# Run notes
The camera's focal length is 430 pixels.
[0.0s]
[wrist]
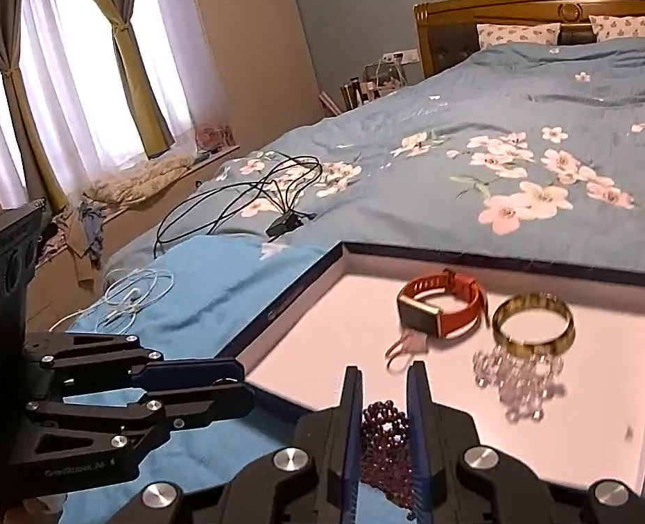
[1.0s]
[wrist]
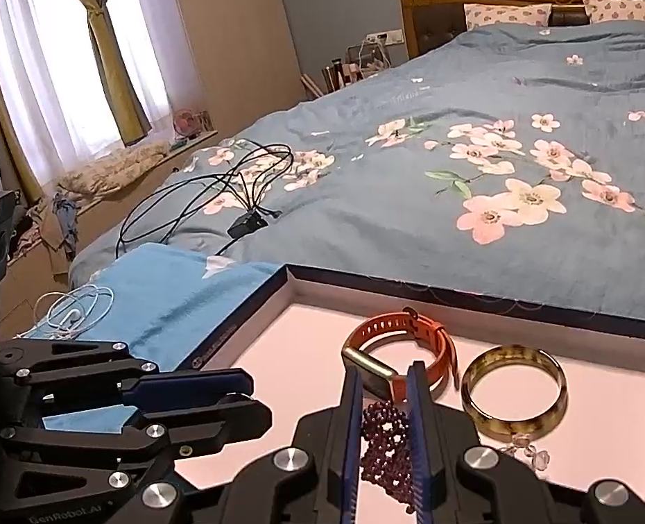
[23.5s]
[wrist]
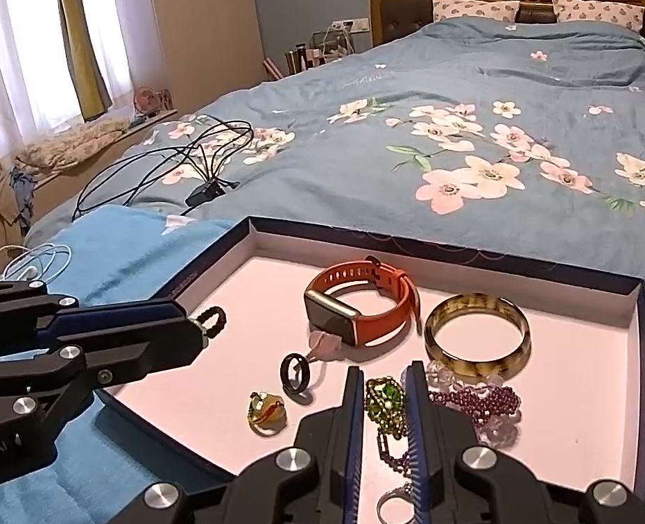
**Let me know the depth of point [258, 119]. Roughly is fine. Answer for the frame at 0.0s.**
273 cm.

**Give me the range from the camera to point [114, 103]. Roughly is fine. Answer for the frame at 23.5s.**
238 cm.

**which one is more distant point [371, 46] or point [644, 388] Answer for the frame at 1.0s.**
Point [371, 46].

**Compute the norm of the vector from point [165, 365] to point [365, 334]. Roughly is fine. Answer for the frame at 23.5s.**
13 cm.

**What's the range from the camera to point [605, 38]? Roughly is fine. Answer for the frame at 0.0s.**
142 cm.

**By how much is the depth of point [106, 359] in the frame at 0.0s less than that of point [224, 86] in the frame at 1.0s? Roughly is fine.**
230 cm.

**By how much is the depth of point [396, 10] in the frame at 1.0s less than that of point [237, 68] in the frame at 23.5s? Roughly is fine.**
51 cm.

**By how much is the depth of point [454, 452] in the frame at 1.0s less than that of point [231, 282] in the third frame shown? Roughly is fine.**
25 cm.

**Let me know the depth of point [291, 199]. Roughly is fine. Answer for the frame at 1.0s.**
81 cm.

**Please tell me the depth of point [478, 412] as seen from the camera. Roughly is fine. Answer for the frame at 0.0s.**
24 cm.

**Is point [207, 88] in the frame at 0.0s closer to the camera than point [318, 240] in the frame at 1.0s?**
Nope.

